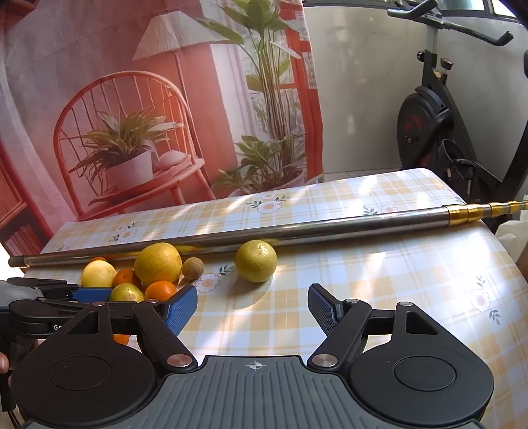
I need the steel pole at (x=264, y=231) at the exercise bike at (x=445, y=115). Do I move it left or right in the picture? Right.
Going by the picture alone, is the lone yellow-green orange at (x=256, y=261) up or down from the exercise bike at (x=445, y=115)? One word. Down.
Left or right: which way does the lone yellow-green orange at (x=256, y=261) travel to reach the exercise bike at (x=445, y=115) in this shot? Right.
